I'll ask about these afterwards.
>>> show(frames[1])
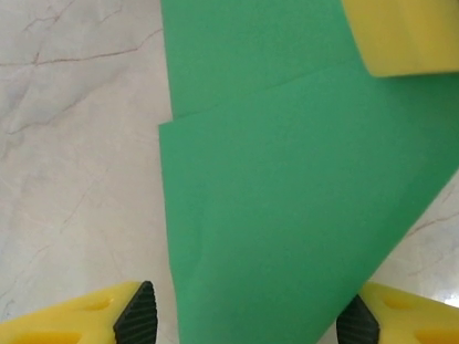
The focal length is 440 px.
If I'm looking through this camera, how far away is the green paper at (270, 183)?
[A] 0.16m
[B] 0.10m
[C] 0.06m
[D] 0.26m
[B] 0.10m
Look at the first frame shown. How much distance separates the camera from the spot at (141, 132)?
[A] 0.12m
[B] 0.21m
[A] 0.12m
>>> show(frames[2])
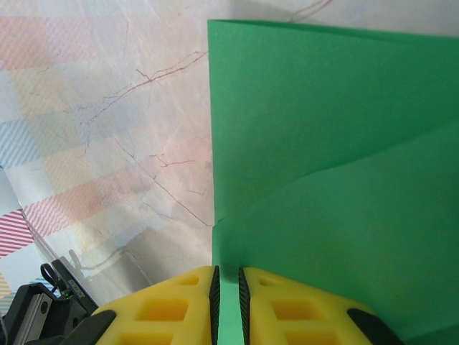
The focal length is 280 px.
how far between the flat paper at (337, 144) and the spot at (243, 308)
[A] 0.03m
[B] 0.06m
[B] 0.06m
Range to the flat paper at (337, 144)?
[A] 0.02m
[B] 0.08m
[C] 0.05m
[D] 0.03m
[C] 0.05m
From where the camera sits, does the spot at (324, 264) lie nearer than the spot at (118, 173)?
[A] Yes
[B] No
[A] Yes
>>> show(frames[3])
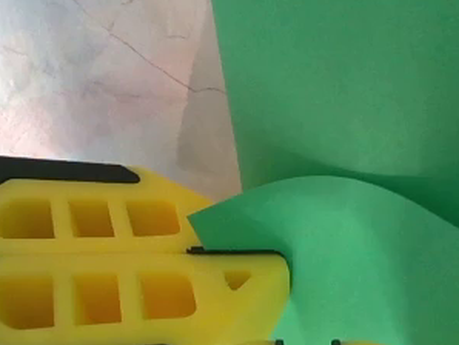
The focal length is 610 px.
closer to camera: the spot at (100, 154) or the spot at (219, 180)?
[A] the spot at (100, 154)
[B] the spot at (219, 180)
[B] the spot at (219, 180)
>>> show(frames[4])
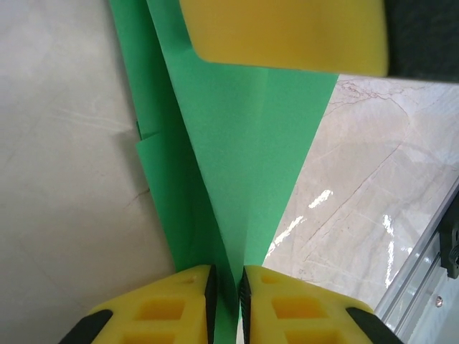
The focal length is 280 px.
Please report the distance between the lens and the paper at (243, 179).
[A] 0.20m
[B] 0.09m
[B] 0.09m
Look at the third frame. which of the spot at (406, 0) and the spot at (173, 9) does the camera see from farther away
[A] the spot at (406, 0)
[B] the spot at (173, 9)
[B] the spot at (173, 9)
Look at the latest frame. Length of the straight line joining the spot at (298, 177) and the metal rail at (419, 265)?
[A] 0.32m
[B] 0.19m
[B] 0.19m
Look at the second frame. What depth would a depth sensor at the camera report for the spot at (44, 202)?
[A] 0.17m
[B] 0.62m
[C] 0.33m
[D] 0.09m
[C] 0.33m
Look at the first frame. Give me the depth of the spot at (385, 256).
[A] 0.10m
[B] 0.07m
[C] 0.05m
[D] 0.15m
[A] 0.10m
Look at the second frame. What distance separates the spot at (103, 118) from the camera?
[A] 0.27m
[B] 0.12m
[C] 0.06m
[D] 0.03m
[B] 0.12m
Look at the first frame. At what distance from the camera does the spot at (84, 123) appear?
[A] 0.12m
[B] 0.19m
[A] 0.12m
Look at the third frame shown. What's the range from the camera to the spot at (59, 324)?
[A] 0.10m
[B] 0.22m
[A] 0.10m
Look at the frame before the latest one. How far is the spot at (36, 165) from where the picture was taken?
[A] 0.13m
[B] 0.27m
[A] 0.13m
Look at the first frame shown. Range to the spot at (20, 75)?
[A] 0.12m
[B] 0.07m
[A] 0.12m
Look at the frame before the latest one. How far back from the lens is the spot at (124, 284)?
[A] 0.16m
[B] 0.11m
[B] 0.11m
